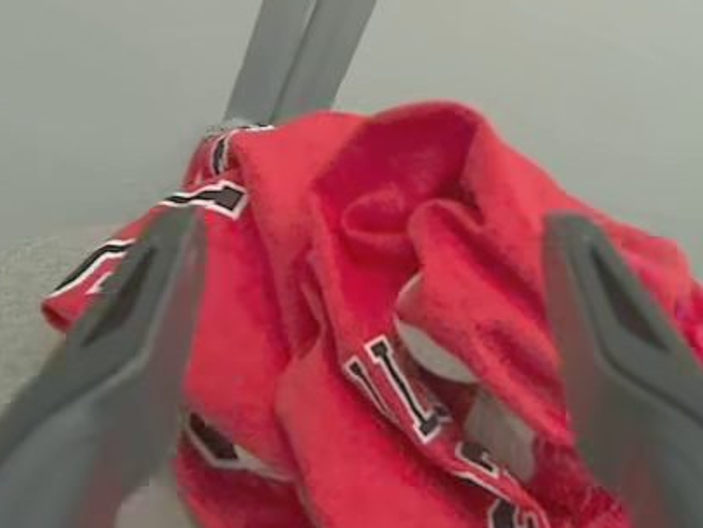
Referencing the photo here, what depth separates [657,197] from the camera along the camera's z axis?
768 millimetres

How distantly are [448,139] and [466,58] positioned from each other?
442 millimetres

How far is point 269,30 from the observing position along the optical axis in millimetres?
568

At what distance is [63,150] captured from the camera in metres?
0.598

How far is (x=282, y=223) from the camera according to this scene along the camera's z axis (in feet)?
0.774

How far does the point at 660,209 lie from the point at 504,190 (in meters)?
0.656

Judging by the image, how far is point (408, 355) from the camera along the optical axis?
192 mm

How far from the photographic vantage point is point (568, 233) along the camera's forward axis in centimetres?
10.4

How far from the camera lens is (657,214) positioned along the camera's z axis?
786 mm

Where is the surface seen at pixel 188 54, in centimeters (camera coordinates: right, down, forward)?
(-11.1, -14.2, 56.6)

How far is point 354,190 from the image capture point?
20.8 centimetres

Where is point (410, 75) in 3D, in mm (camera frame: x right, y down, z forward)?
(44, -139, 619)

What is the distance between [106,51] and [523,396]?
45.7cm

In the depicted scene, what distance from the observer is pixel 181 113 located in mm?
598

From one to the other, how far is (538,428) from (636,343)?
93 mm

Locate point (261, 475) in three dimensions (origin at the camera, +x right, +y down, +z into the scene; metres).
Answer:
(-0.025, 0.059, 0.248)

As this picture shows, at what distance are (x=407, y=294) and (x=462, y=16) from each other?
45.4 cm
